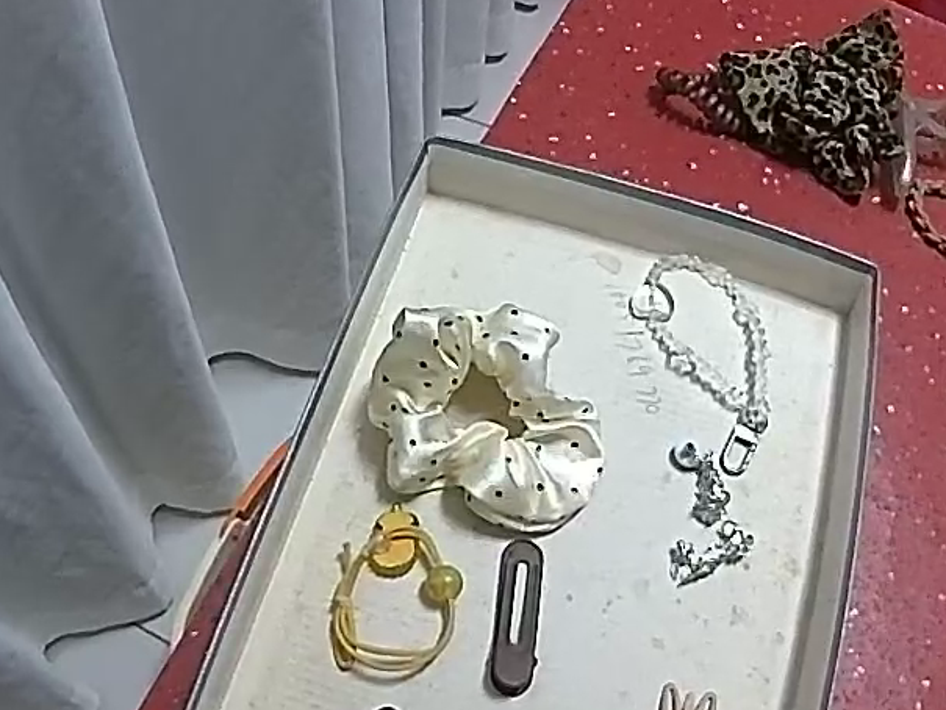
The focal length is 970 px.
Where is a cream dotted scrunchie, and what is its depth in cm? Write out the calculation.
Location: (532, 473)
Edges: (373, 424), (596, 416)
Span in pixels = √((596 − 373)² + (424 − 416)²) = 223 px
True span ≈ 8.8 cm
Distance from the camera = focal length × true span / span in pixels = 970 × 8.8 / 223 = 38.3 cm
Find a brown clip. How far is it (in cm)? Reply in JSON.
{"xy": [523, 565], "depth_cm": 35.3}
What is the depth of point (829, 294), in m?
0.390
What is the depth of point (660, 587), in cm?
34.7
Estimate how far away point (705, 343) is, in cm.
39.0
